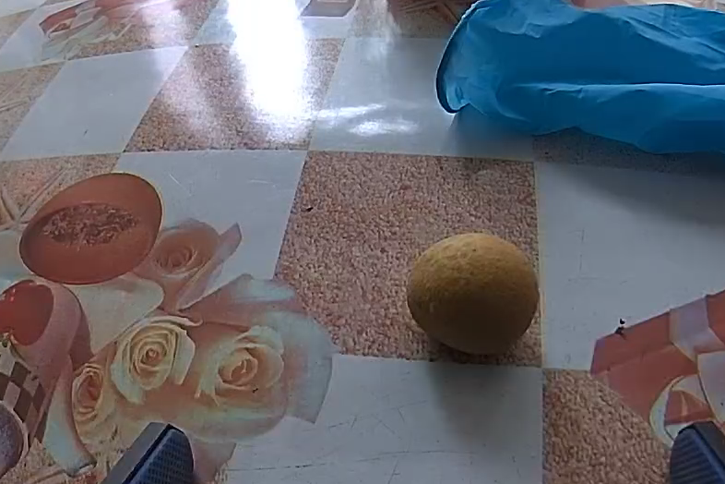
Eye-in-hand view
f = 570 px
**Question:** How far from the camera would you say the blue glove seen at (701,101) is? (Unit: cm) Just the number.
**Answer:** 14.3

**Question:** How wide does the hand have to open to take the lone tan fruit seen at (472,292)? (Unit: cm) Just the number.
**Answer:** 2.7

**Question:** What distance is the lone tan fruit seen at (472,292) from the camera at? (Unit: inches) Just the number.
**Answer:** 4.4

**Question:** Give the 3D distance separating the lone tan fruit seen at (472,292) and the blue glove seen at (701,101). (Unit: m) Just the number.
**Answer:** 0.092

